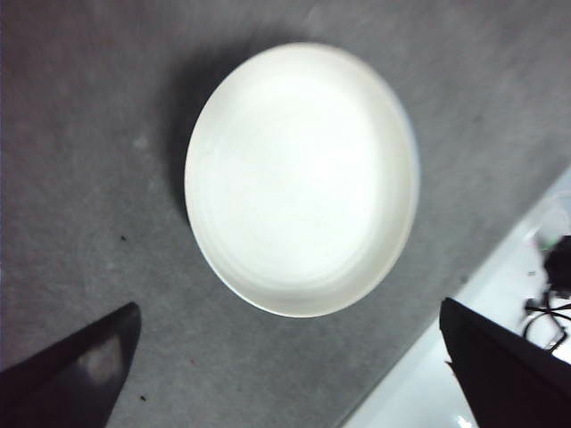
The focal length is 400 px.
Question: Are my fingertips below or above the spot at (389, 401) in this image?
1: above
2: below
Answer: 1

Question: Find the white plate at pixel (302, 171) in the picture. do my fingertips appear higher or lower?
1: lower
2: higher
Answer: 1

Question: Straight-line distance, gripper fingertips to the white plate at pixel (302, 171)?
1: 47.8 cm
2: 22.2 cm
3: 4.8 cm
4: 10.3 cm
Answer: 2

